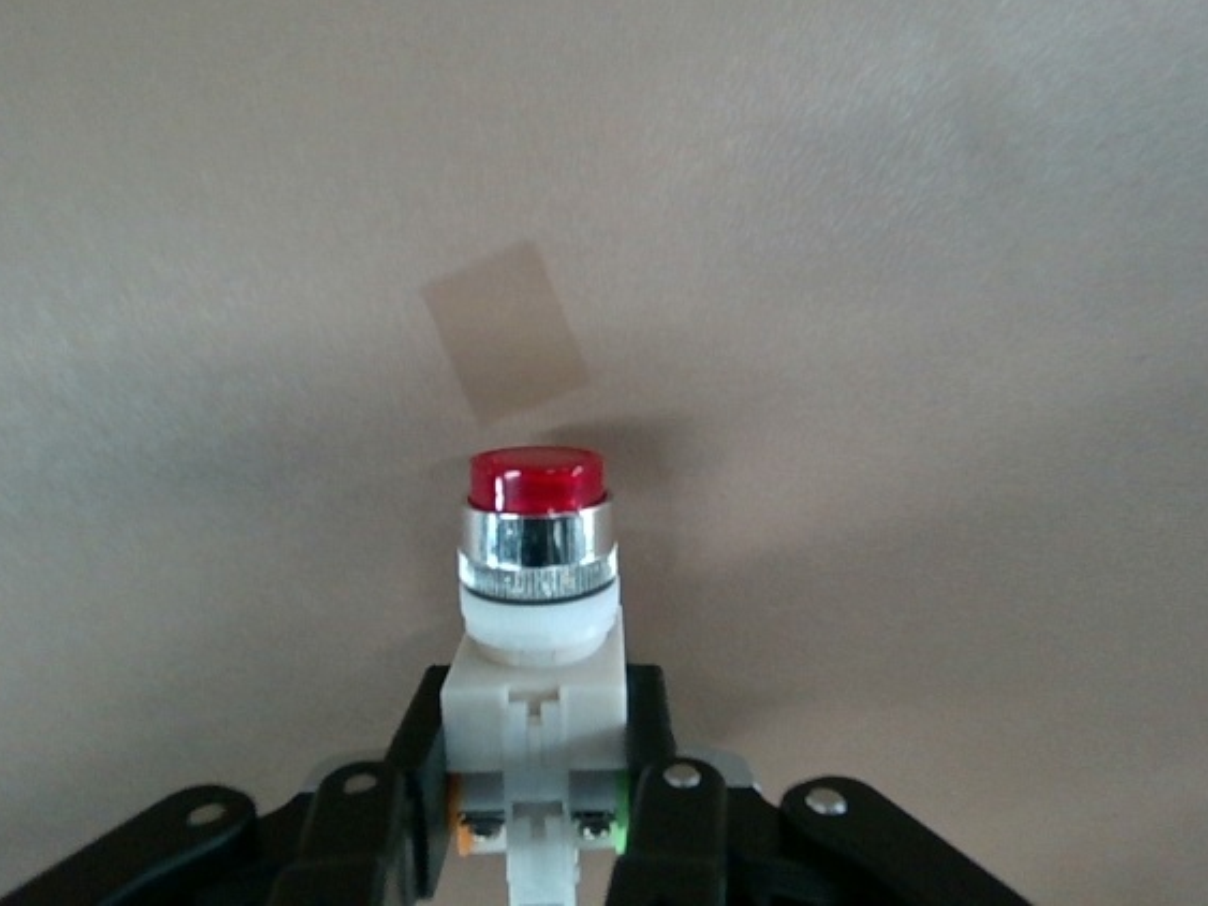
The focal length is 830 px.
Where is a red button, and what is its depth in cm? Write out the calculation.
Position in the image: (531, 481)
Opposite edges: (470, 480), (604, 480)
Span in the image = 604 - 470 = 134 px
Physical span ≈ 2.3 cm
Depth = focal length * physical span / span in the image = 830 * 2.3 / 134 = 14.2 cm
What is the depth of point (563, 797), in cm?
13.4
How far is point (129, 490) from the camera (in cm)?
16.3
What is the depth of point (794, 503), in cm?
16.3
